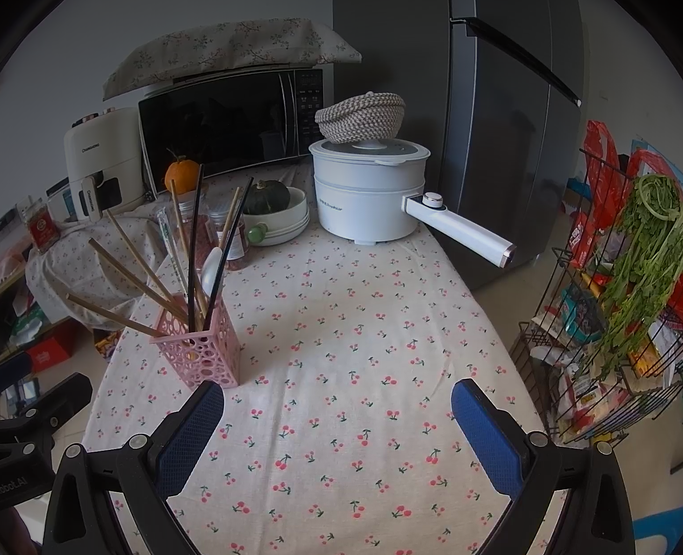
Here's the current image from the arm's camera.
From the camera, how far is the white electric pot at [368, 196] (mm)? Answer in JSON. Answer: {"estimate_mm": 459}
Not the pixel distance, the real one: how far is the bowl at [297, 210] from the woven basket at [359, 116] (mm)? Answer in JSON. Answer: {"estimate_mm": 212}
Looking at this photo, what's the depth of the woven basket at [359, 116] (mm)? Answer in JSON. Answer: {"estimate_mm": 420}
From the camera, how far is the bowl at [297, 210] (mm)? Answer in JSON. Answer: {"estimate_mm": 510}
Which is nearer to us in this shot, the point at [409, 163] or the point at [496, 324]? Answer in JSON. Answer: {"estimate": "point at [409, 163]"}
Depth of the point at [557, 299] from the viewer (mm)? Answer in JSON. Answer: {"estimate_mm": 422}
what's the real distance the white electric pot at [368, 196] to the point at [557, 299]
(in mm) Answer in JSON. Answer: {"estimate_mm": 422}
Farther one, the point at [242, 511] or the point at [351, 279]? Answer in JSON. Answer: {"estimate": "point at [351, 279]"}
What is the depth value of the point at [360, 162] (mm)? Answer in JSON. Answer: {"estimate_mm": 420}
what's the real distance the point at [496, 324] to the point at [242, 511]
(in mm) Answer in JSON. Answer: {"estimate_mm": 835}
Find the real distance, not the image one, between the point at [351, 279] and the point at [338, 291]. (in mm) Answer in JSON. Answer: {"estimate_mm": 38}
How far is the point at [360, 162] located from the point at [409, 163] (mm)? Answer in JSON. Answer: {"estimate_mm": 83}
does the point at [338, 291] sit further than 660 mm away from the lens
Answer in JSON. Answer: {"estimate": false}
